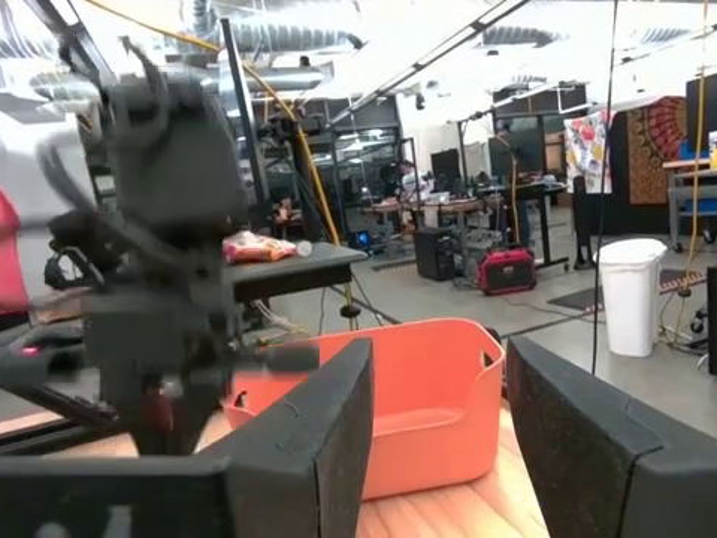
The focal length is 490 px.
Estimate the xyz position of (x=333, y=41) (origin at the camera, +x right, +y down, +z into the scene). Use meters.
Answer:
(-0.235, -2.273, 4.846)

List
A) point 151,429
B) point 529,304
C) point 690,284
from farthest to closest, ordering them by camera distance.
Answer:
point 529,304 → point 690,284 → point 151,429

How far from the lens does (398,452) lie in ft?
1.455

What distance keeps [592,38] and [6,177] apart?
19.482ft

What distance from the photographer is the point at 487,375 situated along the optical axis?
1.448 ft

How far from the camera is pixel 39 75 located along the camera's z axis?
448.3 cm

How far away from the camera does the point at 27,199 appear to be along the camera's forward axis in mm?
4465

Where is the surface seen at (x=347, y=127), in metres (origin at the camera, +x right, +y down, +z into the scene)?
(-0.118, -1.657, 5.702)

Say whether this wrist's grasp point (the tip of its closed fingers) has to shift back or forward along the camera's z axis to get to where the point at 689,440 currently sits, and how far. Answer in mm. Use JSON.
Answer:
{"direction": "back", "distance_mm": 50}

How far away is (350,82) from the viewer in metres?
5.602

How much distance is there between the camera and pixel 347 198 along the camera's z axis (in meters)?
5.746

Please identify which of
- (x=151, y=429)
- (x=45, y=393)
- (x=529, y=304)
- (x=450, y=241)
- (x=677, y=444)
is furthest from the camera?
(x=450, y=241)

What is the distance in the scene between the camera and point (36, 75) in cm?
447.8

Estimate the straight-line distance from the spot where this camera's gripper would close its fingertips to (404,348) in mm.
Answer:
492

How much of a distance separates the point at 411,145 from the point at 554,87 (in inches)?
69.31

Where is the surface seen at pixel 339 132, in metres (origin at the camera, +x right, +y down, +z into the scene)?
(-0.205, -1.606, 5.714)

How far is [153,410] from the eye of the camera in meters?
0.289

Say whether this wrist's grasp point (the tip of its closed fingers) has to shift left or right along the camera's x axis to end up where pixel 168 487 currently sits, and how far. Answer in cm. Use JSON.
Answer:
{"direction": "left", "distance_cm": 3.3}

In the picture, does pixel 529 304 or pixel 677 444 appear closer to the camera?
pixel 677 444

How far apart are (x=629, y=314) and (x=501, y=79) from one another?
12.449ft

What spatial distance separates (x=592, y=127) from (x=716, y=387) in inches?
119.06

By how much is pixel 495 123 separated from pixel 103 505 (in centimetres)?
550.5

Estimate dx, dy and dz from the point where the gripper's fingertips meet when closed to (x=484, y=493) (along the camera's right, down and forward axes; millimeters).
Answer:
(99, 192, 334)

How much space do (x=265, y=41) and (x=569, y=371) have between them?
16.991ft

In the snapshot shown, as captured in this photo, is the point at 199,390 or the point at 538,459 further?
the point at 199,390

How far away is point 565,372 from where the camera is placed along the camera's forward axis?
0.082 m
